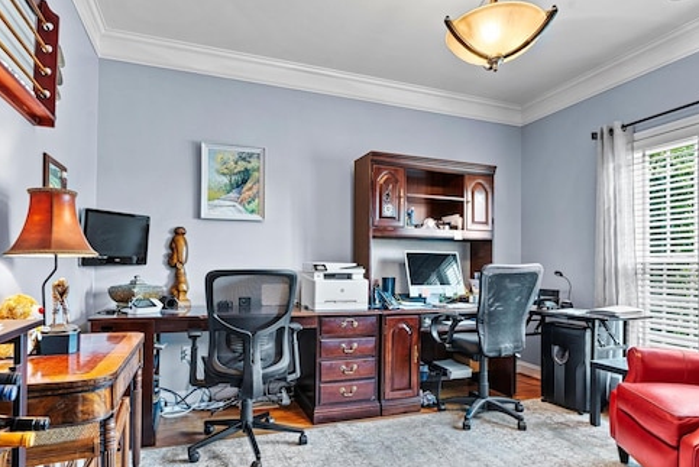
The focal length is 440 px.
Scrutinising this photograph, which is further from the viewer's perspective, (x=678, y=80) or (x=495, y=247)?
(x=495, y=247)

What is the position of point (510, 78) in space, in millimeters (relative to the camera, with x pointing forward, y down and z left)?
(3875, -1336, -1402)

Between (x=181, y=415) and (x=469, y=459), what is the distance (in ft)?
6.54

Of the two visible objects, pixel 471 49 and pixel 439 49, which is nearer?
pixel 471 49

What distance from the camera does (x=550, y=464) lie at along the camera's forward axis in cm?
224

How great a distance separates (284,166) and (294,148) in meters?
0.18

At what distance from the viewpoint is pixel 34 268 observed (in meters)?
1.96

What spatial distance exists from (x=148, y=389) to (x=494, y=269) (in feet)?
7.41

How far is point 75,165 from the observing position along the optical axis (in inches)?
105

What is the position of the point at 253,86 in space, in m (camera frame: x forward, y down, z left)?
(3.61, -1.17, 0.76)

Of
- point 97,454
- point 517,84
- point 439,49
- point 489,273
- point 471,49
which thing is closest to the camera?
point 97,454

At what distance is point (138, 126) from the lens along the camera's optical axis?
129 inches

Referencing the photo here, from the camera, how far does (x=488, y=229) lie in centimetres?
384

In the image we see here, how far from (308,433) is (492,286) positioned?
151 cm

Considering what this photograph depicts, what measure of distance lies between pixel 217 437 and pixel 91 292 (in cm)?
140

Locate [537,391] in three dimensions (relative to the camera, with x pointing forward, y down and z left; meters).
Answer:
(3.62, 1.34, -1.60)

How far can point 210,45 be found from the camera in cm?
339

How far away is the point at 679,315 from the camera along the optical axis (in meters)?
2.97

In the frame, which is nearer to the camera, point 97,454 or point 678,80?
point 97,454

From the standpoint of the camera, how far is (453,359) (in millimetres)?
3970

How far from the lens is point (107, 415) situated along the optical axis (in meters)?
1.33

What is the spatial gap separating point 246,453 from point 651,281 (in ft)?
10.0

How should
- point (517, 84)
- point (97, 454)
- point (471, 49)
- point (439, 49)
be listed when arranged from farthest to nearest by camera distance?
1. point (517, 84)
2. point (439, 49)
3. point (471, 49)
4. point (97, 454)
